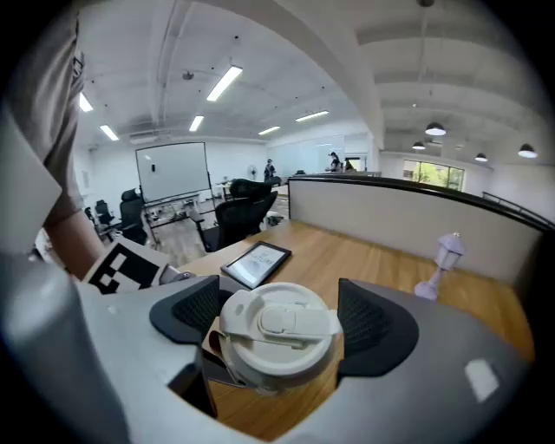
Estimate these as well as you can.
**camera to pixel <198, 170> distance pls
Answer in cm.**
208.2 centimetres

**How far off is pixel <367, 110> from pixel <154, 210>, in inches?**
247.1 inches

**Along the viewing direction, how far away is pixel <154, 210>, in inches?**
130.7 inches

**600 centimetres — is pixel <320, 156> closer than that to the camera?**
Yes

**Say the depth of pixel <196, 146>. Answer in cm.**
194.6 centimetres

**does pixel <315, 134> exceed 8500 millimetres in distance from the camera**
No

